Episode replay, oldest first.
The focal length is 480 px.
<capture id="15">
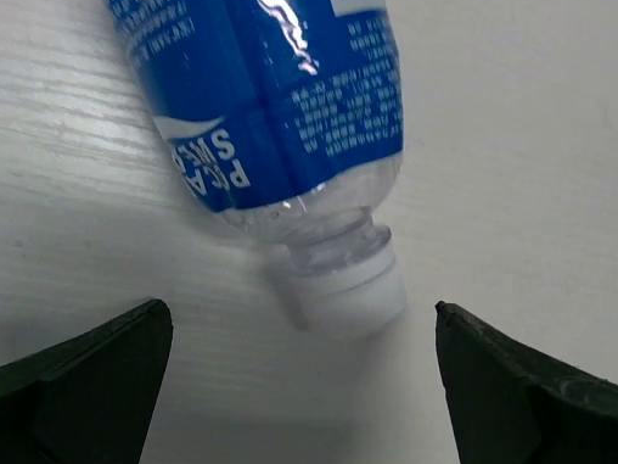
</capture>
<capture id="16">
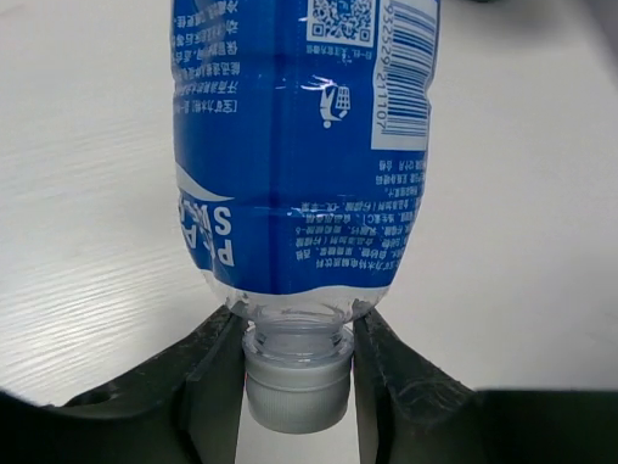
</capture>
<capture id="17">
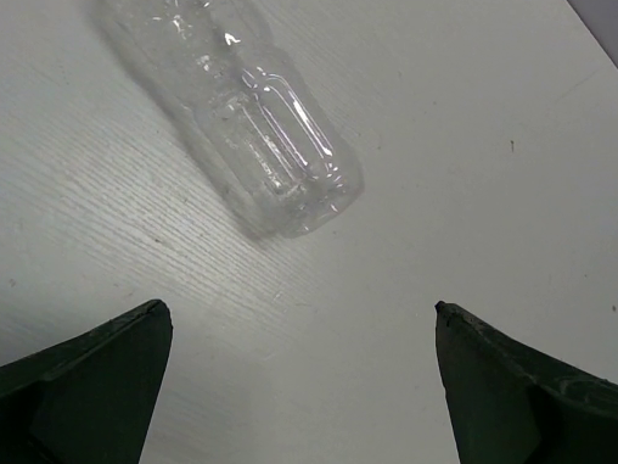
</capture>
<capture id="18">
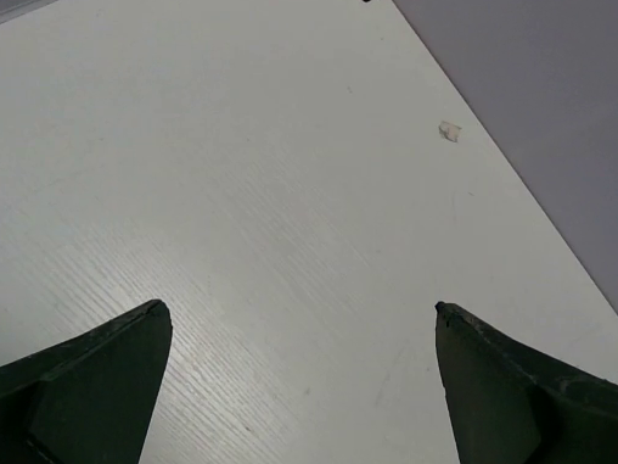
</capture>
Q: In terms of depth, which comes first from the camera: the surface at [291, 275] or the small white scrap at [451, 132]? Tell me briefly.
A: The surface at [291, 275], I think.
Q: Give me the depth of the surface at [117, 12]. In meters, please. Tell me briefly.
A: Somewhere near 0.356 m.
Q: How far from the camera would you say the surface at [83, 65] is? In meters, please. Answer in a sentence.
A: It's roughly 0.334 m from the lens.
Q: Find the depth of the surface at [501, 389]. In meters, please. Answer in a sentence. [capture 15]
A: That's 0.092 m.
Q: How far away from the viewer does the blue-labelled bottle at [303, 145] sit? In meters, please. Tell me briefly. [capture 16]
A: Approximately 0.097 m.
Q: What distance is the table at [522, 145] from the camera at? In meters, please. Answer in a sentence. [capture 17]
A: Its depth is about 0.417 m.
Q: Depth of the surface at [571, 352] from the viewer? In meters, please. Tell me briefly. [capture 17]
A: Depth: 0.429 m.
